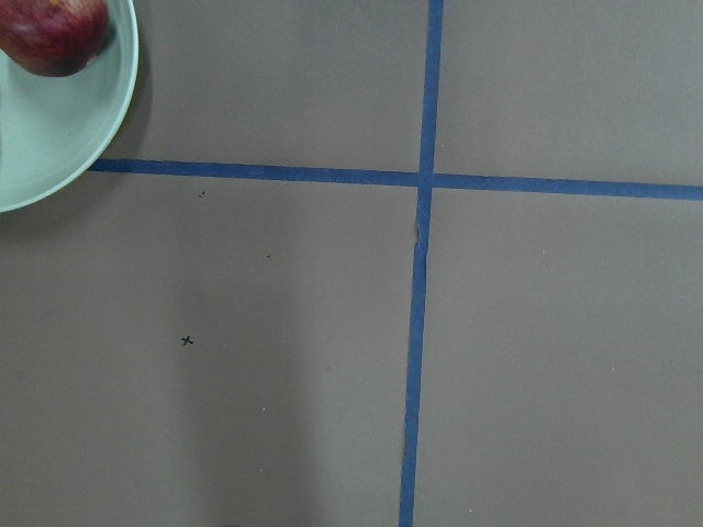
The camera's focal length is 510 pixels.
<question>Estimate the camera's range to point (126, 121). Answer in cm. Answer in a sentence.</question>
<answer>The range from the camera to point (126, 121) is 36.6 centimetres.</answer>
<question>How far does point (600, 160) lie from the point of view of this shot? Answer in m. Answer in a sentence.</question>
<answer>The distance between the lens and point (600, 160) is 0.365 metres.</answer>
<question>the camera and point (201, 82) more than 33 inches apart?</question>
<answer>no</answer>
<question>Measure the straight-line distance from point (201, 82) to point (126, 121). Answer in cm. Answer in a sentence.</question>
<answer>A string stretched from point (201, 82) to point (126, 121) would measure 6.1 centimetres.</answer>
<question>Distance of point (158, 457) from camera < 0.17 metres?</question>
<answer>no</answer>
